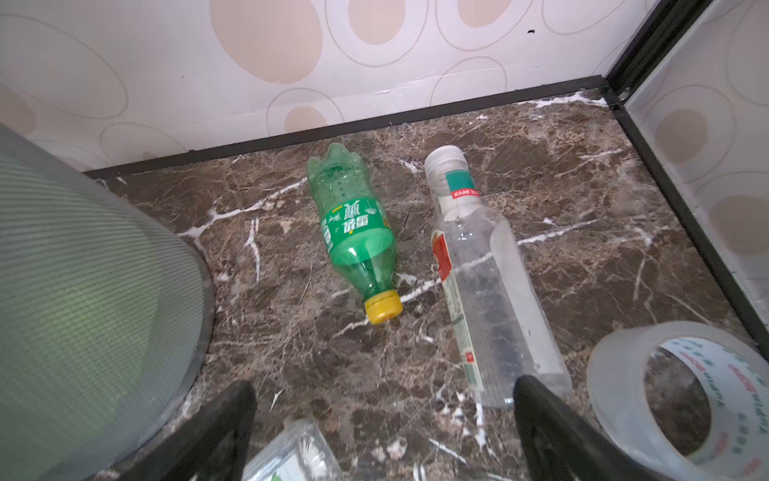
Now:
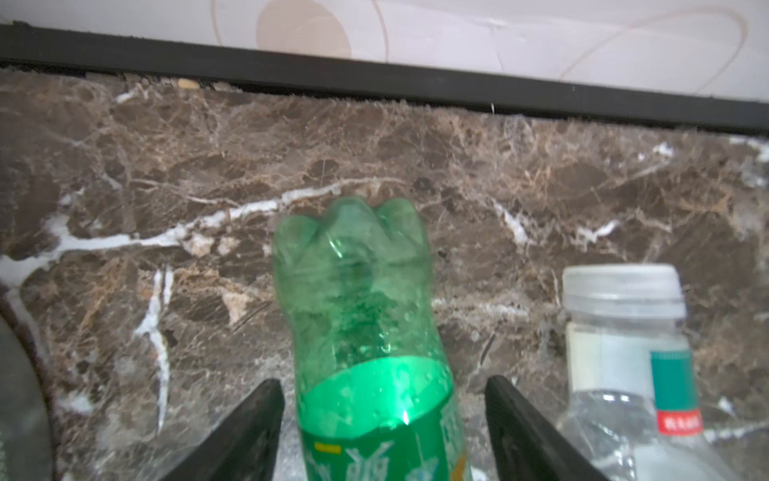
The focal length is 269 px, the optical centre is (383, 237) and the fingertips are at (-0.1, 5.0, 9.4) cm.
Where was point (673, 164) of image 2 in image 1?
[489, 121]
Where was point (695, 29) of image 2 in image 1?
[473, 66]
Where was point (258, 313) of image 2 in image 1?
[296, 227]
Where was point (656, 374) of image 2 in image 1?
[448, 179]
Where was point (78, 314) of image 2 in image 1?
[221, 242]
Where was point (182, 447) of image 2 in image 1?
[267, 287]
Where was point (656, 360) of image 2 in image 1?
[448, 174]
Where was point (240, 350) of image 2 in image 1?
[289, 243]
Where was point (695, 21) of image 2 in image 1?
[469, 63]
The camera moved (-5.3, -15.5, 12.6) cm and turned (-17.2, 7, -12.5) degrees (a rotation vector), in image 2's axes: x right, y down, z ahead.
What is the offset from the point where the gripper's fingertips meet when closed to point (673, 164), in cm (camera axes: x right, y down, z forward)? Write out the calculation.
Same point in image 1: (489, 121)
Lens distortion: small
Without the rotation = (489, 121) rotated by (17.2, -7, 12.5) degrees = (503, 46)
Shift in x = 503 - 673 = -170 px
Pixels from centre = 503 - 383 = 120 px
Depth = (focal length · move right - pixels from centre · move ahead) / shift = (269 · (-5.3) - 120 · 12.6) / (-170) = (-1425.7 - 1512) / (-170) = -2937.7 / (-170) = 17.3 cm
Right of the camera ≈ 18.7 cm
Down from the camera ≈ -4.4 cm
From the fingertips = (right, down, depth) - fingertips = (18.7, -4.4, 17.3) - (-0.1, 5.0, 9.4) = (18.8, -9.4, 7.9) cm
Between the fingers? no
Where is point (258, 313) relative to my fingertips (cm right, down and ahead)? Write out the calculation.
Same point in image 1: (296, 227)
Lens distortion: small
Without the rotation = (296, 227) rotated by (17.2, -7, 12.5) degrees = (264, 115)
Shift in y = 115 - 313 = -198 px
Pixels from centre = 115 - 237 = -122 px
Depth = (focal length · move down - pixels from centre · move ahead) / shift = (269 · (-15.5) - (-122) · 12.6) / (-198) = (-4169.5 - (-1537.2)) / (-198) = -2632.3 / (-198) = 13.3 cm
Right of the camera ≈ -6.2 cm
Down from the camera ≈ 3.5 cm
From the fingertips = (right, down, depth) - fingertips = (-6.2, 3.5, 13.3) - (-0.1, 5.0, 9.4) = (-6.1, -1.5, 3.9) cm
Between the fingers? no
